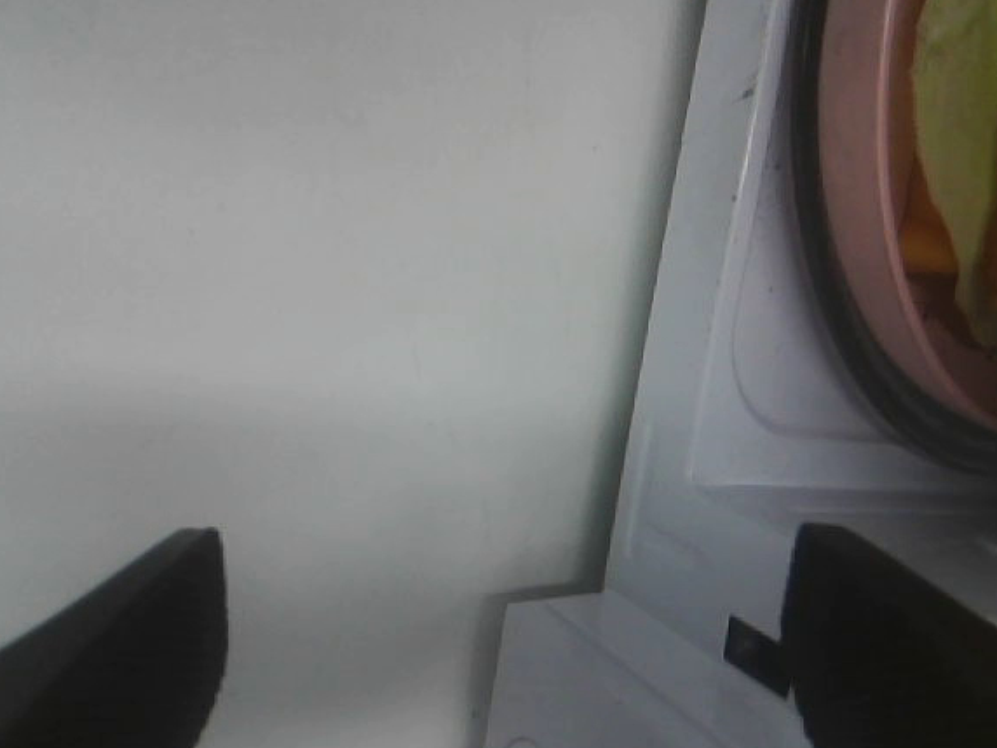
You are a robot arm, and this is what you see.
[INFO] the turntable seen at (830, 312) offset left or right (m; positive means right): +0.10
